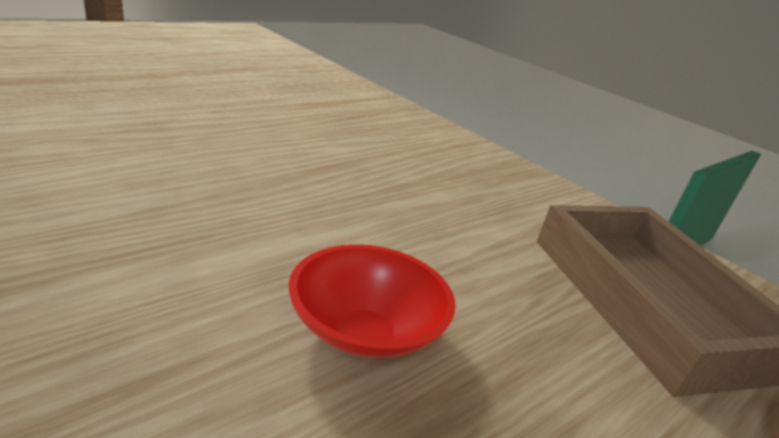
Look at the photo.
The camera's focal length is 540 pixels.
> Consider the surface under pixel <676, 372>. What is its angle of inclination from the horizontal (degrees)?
90
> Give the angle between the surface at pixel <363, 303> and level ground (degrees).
35
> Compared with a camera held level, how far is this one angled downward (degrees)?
29
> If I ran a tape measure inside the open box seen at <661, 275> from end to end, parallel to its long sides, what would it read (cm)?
13
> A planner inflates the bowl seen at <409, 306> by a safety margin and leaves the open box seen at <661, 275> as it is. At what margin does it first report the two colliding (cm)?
11
